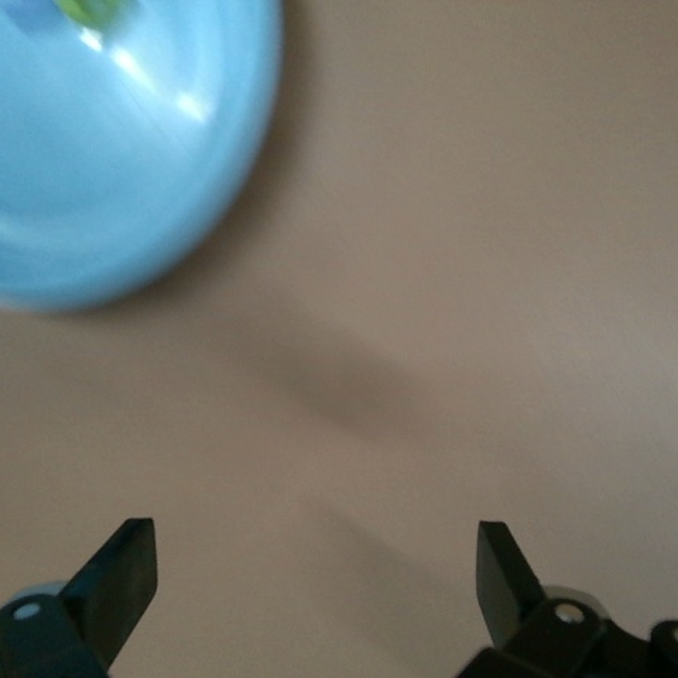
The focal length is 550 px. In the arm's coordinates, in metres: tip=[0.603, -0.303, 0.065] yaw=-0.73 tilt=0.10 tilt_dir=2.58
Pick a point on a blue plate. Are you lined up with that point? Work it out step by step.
Blue plate: at (74, 156)
Spot straight below the gripper: (341, 476)
Offset right in the picture ≈ -0.103 m
Offset up in the picture ≈ 0.133 m
Picture right, in the arm's axes = (cos(yaw), sin(yaw)) = (cos(-0.73), sin(-0.73)) = (0.745, -0.667)
Picture up, in the arm's axes = (-sin(yaw), cos(yaw)) = (0.667, 0.745)
Move = offset right × picture right + offset up × picture up = -0.103 × (0.745, -0.667) + 0.133 × (0.667, 0.745) = (0.012, 0.168) m
New position = tip + move = (0.603, -0.303) + (0.012, 0.168) = (0.615, -0.135) m
Length of the move = √(0.012² + 0.168²) = 0.168 m
Lined up (within 0.02 m)? 0.168 ≥ 0.02, so no
